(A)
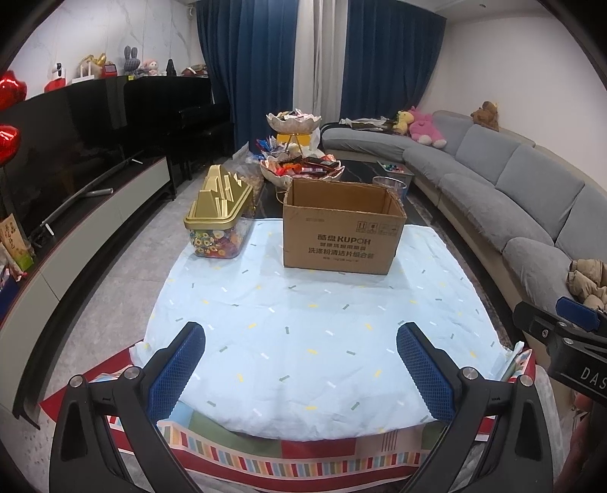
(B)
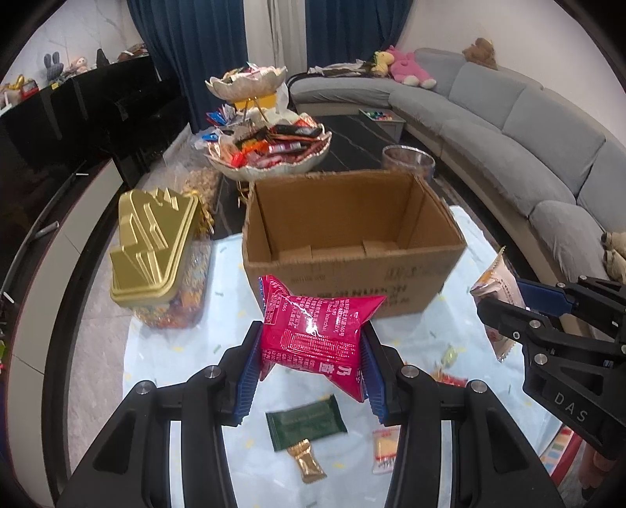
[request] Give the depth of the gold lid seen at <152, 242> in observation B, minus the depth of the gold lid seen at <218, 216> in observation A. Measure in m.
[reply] -0.19 metres
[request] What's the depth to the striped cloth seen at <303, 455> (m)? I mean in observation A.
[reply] roughly 0.29 metres
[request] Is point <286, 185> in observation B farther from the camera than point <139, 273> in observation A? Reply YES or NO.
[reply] NO
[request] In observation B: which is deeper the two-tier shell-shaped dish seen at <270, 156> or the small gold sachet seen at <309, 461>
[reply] the two-tier shell-shaped dish
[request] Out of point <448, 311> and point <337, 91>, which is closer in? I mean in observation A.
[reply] point <448, 311>
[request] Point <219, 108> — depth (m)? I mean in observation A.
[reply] roughly 2.04 metres
